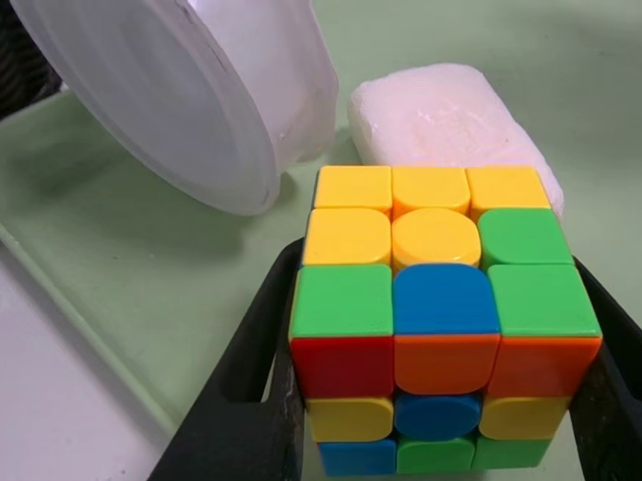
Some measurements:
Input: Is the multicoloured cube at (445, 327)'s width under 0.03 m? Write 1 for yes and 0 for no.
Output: 0
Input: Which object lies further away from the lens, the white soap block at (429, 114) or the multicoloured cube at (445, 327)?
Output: white soap block
